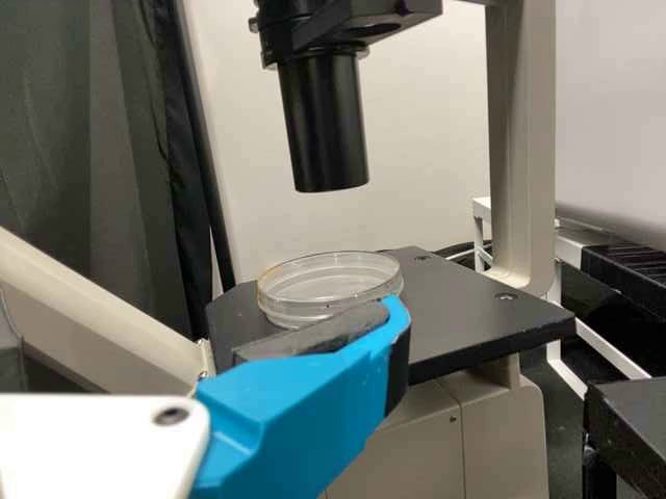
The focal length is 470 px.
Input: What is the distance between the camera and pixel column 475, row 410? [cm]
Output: 28.9 cm
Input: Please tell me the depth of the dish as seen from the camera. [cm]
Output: 29.3 cm
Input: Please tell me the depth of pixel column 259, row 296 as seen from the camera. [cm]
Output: 28.8 cm
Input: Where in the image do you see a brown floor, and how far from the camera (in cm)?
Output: I don't see a brown floor.
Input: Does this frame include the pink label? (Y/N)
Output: N
